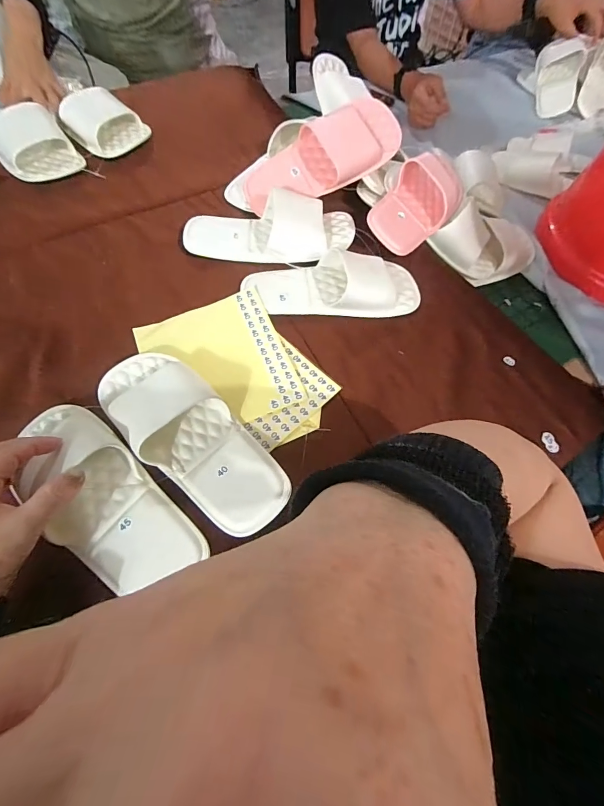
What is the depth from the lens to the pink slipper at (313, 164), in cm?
51.8
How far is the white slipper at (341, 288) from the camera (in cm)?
45.6
